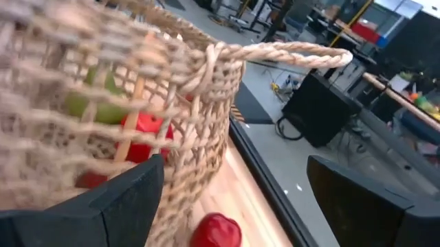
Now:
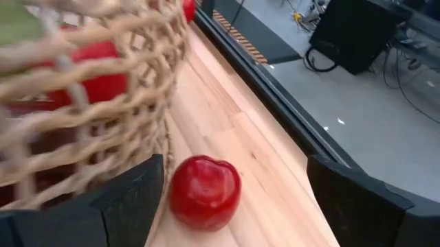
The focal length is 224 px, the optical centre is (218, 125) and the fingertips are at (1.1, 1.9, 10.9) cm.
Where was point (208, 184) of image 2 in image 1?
[223, 233]
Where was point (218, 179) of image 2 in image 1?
[229, 230]
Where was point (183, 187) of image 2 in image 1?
[205, 234]
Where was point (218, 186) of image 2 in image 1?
[229, 235]
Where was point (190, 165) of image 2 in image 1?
[210, 219]
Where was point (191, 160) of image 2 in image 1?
[210, 216]
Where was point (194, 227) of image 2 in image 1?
out of view
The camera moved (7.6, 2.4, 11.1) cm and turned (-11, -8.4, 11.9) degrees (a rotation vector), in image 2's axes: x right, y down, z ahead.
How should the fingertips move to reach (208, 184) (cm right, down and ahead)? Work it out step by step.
Same point in image 1: (223, 233)
Lens distortion: small
With the camera's turn undone = (223, 233) rotated by (11, 8.4, -11.9) degrees = (272, 179)
Disparity in x = 272 - 208 = 64 px
Pixels from centre = 272 - 218 = 54 px
Depth = (focal length × move right - pixels from centre × move ahead) / disparity = (224 × 7.6 - 54 × 11.1) / 64 = (1702.4 - 599.4) / 64 = 1103 / 64 = 17.2 cm
Right of the camera = (x - centre x) × depth / focal length = (208 - 218) × 17.2 / 224 = -0.8 cm
Down from the camera = (y - centre y) × depth / focal length = (184 - 125) × 17.2 / 224 = 4.5 cm
From the fingertips = (right, down, depth) - fingertips = (-0.8, 4.5, 17.2) - (1.1, 1.9, 10.9) = (-1.9, 2.6, 6.3) cm
Would the fingertips close on that exact spot? no
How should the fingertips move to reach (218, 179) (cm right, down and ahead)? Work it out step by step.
Same point in image 1: (229, 230)
Lens distortion: small
With the camera's turn undone = (229, 230) rotated by (11, 8.4, -11.9) degrees = (277, 176)
Disparity in x = 277 - 218 = 59 px
Pixels from centre = 277 - 218 = 59 px
Depth = (focal length × move right - pixels from centre × move ahead) / disparity = (224 × 7.6 - 59 × 11.1) / 59 = (1702.4 - 654.9) / 59 = 1047.5 / 59 = 17.8 cm
Right of the camera = (x - centre x) × depth / focal length = (218 - 218) × 17.8 / 224 = 0.0 cm
Down from the camera = (y - centre y) × depth / focal length = (179 - 125) × 17.8 / 224 = 4.3 cm
From the fingertips = (right, down, depth) - fingertips = (0.0, 4.3, 17.8) - (1.1, 1.9, 10.9) = (-1.1, 2.4, 6.9) cm
Would the fingertips close on that exact spot? no
